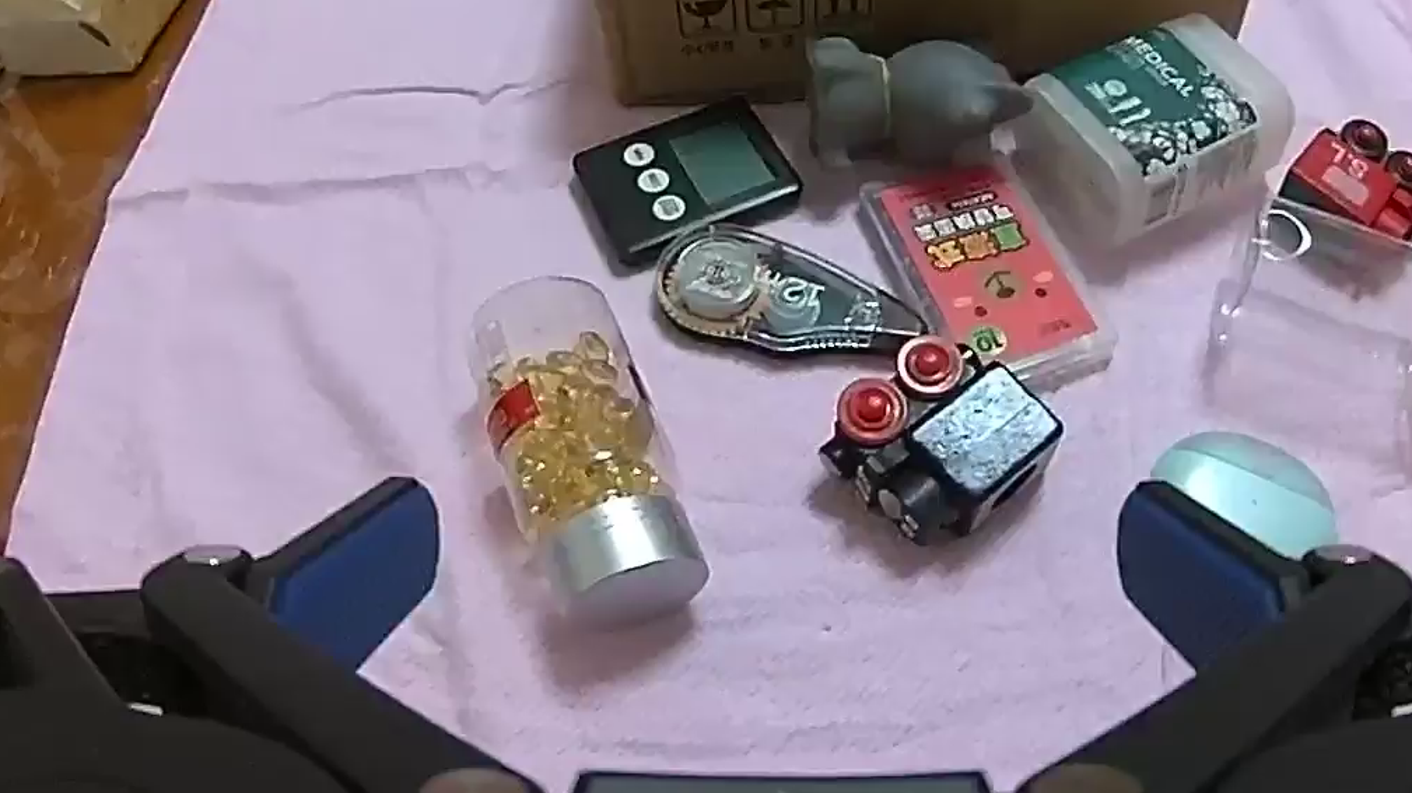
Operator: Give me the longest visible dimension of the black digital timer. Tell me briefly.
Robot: It measures roughly 6.9 cm.
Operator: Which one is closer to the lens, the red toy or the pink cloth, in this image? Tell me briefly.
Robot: It's the red toy.
